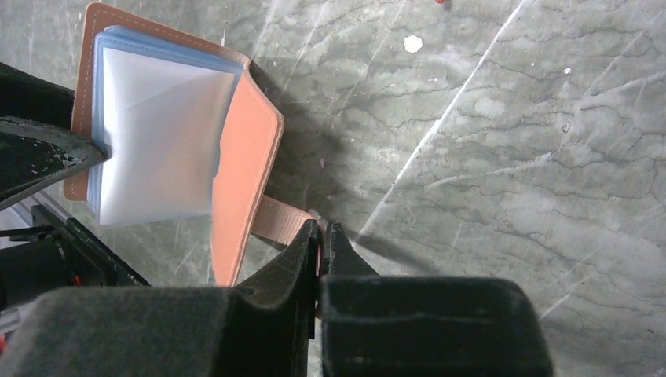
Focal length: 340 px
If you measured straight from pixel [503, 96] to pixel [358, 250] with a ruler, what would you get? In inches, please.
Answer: about 3.7in
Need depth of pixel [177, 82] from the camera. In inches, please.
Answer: about 6.5in
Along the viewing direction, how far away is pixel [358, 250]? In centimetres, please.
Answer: about 16.8cm
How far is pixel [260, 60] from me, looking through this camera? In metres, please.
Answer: about 0.183m
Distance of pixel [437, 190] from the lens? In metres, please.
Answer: about 0.141m
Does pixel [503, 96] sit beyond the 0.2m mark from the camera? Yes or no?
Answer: no
